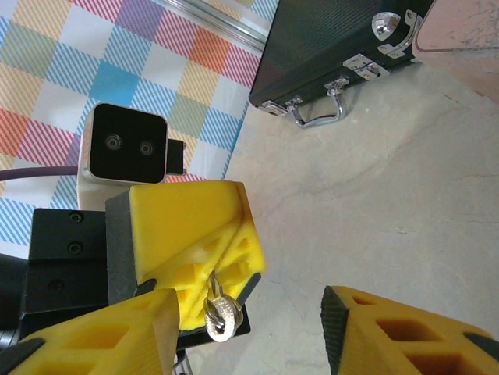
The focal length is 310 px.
Question: Considering only straight-line distance, is the black case near x=316, y=34 within 20 centimetres of the gripper's fingertips? Format: JSON
Answer: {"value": false}

Question: Which vertical direction in the frame gets the black case near x=316, y=34 over to the tiny silvery metal key? Format: JSON
Answer: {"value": "down"}

Question: Look at the tiny silvery metal key. Is the black case near x=316, y=34 closer to the camera than that, or farther? Format: JSON
Answer: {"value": "farther"}

Question: To get to the tiny silvery metal key, must the black case near x=316, y=34 move right or left in the picture? Format: JSON
Answer: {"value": "left"}

